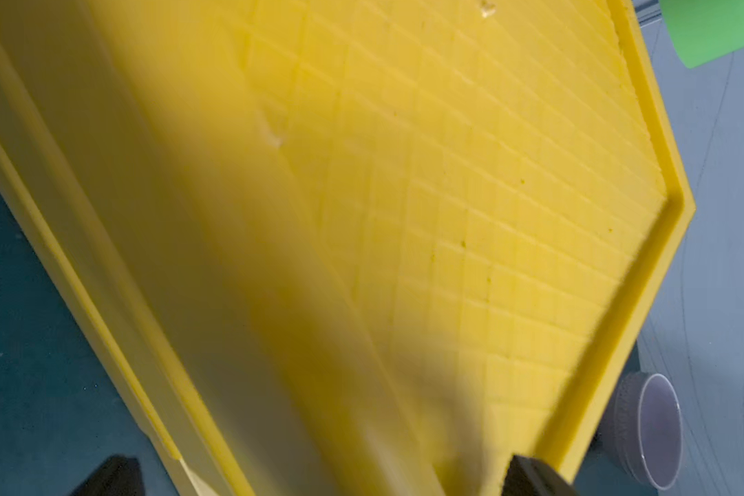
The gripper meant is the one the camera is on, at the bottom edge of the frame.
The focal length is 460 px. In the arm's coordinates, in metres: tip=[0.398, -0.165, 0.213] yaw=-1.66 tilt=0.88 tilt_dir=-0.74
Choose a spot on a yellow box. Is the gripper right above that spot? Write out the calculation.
Yellow box: pixel (284, 52)
Spot straight below the gripper: (329, 486)
Error right in the picture ≈ -0.025 m
Error up in the picture ≈ 0.072 m
Picture right, in the arm's axes = (cos(yaw), sin(yaw)) = (cos(-1.66), sin(-1.66)) = (-0.089, -0.996)
Picture up, in the arm's axes = (-sin(yaw), cos(yaw)) = (0.996, -0.089)
Move = error right × picture right + error up × picture up = -0.025 × (-0.089, -0.996) + 0.072 × (0.996, -0.089) = (0.074, 0.018) m
Goal = tip + move = (0.398, -0.165) + (0.074, 0.018) = (0.472, -0.147) m
Length of the move = √(0.074² + 0.018²) = 0.076 m
Lined up (within 0.02 m)? 0.076 ≥ 0.02, so no
